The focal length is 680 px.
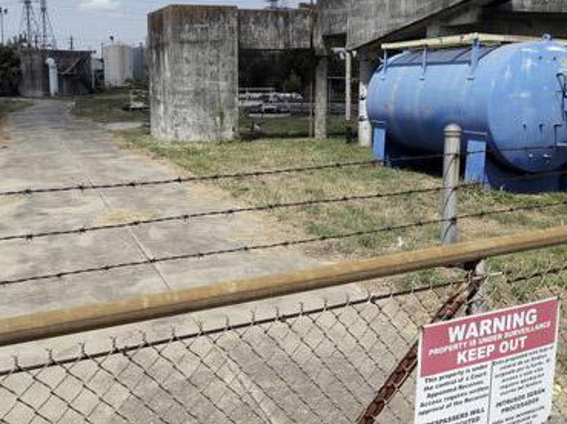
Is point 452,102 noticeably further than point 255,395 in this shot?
Yes

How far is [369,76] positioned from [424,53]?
7095 mm

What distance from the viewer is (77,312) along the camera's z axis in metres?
1.71

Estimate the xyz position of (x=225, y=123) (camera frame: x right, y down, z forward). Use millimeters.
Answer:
(-1917, -2941, 22252)

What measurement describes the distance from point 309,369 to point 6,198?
28.0 ft

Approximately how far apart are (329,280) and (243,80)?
54.6m

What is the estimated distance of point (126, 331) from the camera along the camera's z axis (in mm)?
6161

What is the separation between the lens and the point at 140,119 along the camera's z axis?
113 feet

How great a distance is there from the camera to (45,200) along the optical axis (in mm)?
12236

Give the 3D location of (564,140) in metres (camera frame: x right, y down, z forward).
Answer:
(4.95, -1.26, 11.73)

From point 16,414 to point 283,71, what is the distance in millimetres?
48236

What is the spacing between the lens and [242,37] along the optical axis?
2221 centimetres

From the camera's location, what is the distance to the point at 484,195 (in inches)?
459

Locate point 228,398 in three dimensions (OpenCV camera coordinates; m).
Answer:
(-0.39, 1.31, 4.92)

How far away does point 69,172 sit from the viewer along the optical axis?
1568 cm

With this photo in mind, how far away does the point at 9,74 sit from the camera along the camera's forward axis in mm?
66496

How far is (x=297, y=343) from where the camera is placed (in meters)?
6.00

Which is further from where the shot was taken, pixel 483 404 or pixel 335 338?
pixel 335 338

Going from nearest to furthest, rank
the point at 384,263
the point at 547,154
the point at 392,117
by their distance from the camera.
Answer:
the point at 384,263, the point at 547,154, the point at 392,117

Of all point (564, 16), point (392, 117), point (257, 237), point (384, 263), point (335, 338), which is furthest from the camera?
point (564, 16)

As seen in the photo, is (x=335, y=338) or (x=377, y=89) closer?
(x=335, y=338)

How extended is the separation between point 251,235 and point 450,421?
7.35 metres

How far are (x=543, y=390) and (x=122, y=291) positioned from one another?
5.39 meters
